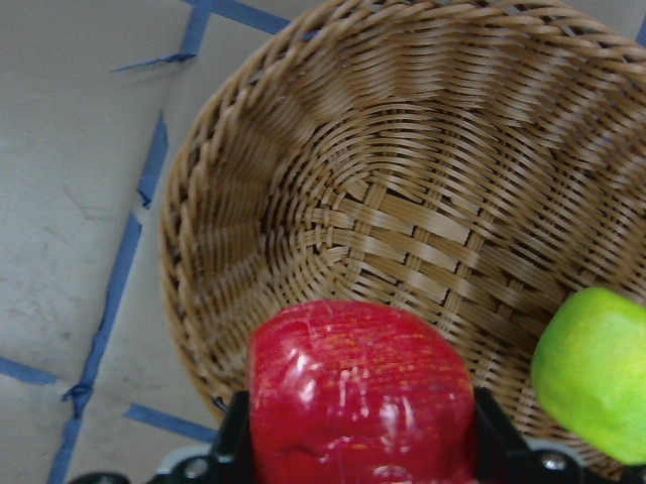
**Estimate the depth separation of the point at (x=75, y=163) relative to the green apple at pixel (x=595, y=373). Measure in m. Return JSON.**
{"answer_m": 0.049}

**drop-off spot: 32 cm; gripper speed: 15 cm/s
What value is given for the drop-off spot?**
32 cm

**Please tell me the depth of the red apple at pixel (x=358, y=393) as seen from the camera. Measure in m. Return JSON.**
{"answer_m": 0.132}

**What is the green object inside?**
The wicker basket.

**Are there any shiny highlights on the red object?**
Yes, bright reflections of light show on its glossy surface.

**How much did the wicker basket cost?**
I can't tell the basket's price from the photo.

